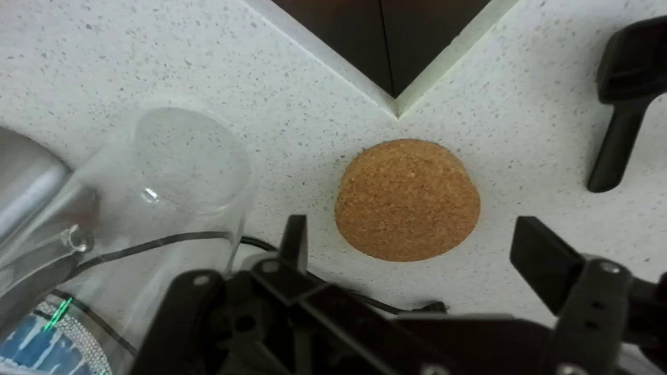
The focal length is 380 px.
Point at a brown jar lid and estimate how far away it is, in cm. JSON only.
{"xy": [408, 196], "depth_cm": 28.5}
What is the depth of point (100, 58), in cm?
26.4
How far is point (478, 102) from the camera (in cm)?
27.2
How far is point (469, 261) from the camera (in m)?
0.38
